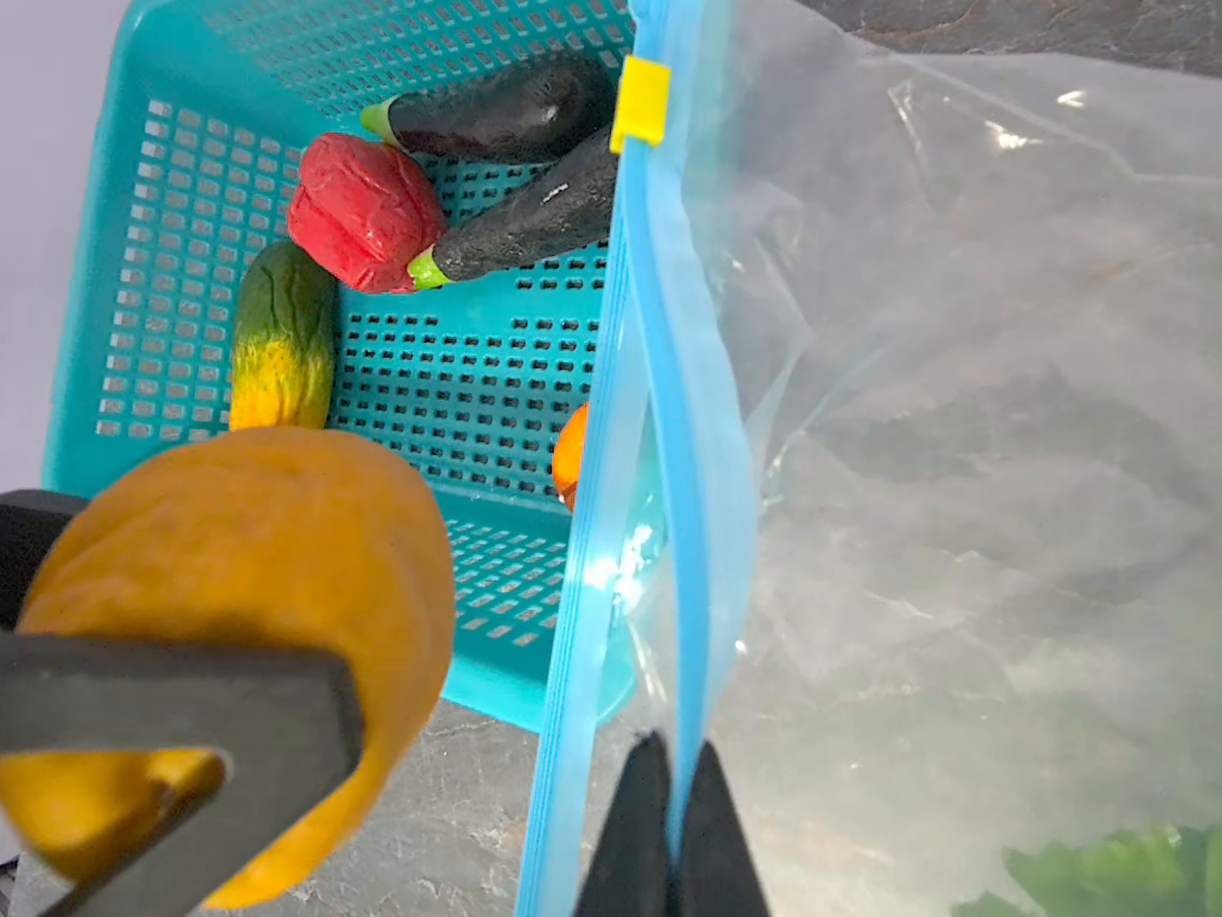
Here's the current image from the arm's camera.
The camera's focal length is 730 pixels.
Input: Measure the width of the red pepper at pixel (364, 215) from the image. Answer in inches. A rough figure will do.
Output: about 3 in
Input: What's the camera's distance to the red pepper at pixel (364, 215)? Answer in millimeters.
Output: about 346 mm
